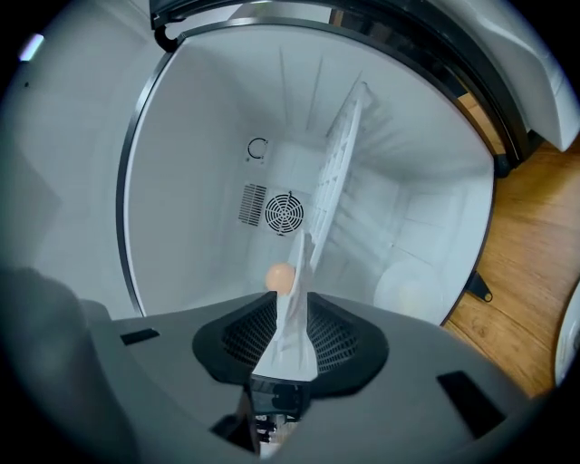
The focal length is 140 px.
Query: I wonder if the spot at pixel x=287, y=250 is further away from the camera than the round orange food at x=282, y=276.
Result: Yes.
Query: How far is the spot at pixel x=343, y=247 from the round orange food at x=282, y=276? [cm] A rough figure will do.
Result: ~21 centimeters.
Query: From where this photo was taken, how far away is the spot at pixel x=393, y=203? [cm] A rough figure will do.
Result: ~28 centimeters.
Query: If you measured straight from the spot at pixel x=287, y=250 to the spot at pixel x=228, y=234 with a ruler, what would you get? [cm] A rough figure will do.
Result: ~14 centimeters.
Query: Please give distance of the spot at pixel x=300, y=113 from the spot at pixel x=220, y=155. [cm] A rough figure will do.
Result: ~15 centimeters.
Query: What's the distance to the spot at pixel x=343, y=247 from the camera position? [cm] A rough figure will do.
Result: ~31 centimeters.
